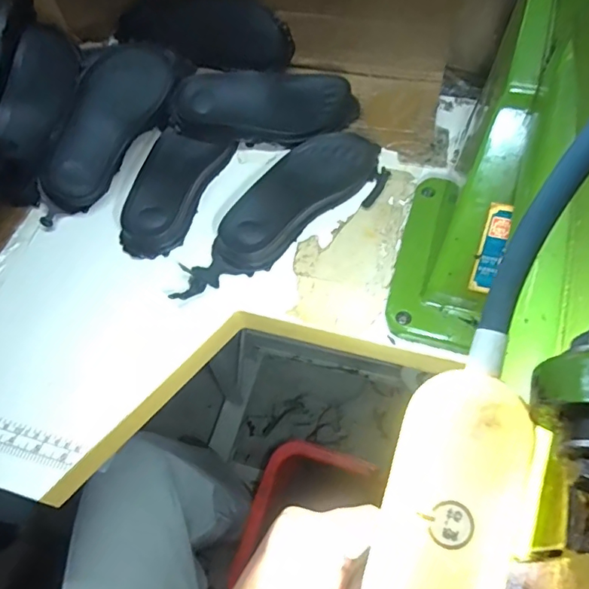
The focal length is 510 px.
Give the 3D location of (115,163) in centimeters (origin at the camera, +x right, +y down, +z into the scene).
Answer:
(-20.0, -14.6, 57.0)

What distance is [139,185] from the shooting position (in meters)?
0.547

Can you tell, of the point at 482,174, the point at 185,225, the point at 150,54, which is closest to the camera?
the point at 482,174

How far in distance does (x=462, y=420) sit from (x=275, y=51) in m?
0.604

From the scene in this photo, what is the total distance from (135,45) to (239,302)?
0.337m

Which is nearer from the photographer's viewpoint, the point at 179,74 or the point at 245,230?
the point at 245,230

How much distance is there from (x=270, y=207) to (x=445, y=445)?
0.413 metres

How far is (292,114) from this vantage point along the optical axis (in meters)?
0.593

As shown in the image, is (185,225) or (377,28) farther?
(377,28)

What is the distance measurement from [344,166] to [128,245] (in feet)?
0.806

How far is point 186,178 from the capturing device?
21.98 inches

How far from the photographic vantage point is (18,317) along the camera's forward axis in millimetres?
500

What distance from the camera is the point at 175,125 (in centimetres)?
59.4

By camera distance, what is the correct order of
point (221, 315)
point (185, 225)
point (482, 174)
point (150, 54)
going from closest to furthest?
point (482, 174) < point (221, 315) < point (185, 225) < point (150, 54)

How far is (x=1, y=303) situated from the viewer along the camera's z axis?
511 millimetres

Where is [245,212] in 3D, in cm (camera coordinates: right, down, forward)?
(-5.0, -8.3, 51.3)

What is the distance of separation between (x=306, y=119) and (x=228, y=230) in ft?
0.597

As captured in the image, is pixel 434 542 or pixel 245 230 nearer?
pixel 434 542

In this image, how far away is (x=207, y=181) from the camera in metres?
0.567

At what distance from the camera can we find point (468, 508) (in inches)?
5.07

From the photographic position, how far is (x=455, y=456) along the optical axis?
131 millimetres

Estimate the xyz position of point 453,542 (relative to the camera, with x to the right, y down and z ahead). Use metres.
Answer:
(0.040, 0.063, 0.128)

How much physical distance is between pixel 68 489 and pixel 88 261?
8.75 inches
